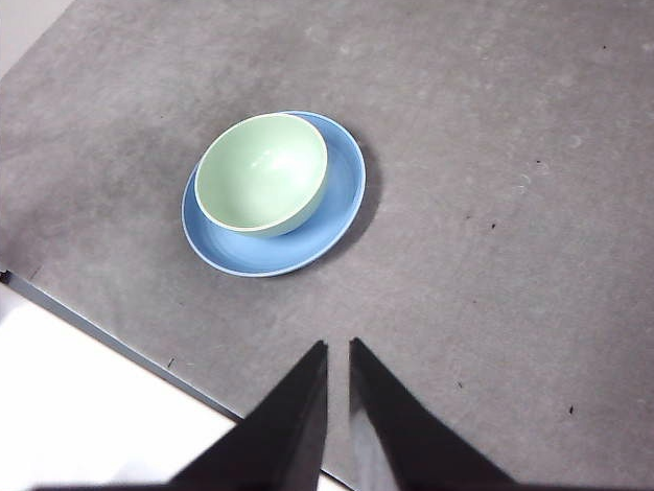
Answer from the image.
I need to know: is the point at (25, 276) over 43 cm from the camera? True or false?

True

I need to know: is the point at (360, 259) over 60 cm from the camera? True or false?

False

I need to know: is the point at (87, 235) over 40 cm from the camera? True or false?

True

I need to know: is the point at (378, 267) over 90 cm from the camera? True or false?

False

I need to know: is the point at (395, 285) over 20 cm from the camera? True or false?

True

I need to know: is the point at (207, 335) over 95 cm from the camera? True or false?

False

